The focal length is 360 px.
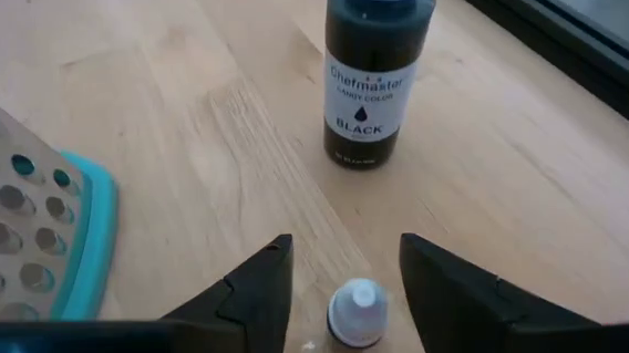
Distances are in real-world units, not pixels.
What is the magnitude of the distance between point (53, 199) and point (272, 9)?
181 mm

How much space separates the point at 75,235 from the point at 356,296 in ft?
0.363

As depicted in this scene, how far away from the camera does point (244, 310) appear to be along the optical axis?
6.1cm

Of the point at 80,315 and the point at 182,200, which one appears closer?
the point at 80,315

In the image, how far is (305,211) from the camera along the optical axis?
15.7cm

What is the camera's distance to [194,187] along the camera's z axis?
0.541ft

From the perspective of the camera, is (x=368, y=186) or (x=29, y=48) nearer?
(x=368, y=186)

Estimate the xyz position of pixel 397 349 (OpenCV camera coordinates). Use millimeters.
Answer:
(29, 61, 125)

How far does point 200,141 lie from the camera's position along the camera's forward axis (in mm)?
181

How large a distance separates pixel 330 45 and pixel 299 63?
0.307ft

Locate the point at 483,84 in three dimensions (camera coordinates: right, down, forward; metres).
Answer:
(0.092, -0.050, 0.198)

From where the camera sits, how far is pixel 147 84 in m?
0.205

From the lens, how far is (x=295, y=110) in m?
0.191

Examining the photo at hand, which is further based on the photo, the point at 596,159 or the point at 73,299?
the point at 596,159

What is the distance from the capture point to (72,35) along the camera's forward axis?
23.2 cm

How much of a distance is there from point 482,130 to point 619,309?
92 mm

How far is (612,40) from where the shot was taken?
0.187 m

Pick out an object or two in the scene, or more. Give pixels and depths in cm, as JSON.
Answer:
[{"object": "small white-capped bottle", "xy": [356, 311], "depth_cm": 9.0}, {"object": "black bottle", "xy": [375, 68], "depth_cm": 11.8}]
